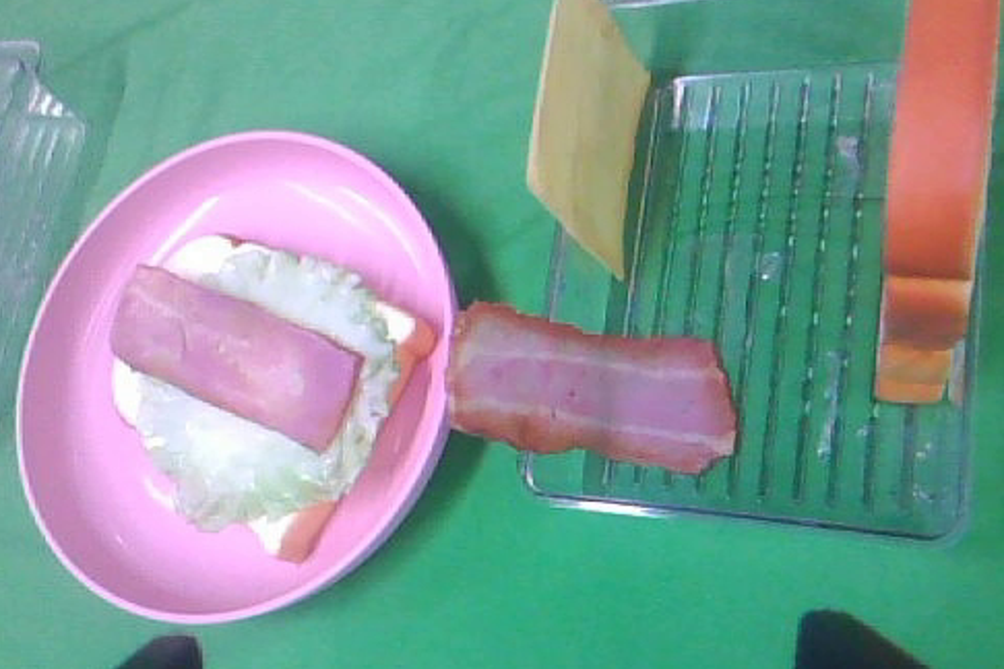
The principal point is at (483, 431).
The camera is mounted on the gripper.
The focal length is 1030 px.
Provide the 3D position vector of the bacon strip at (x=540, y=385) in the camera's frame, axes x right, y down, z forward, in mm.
19, -15, 338
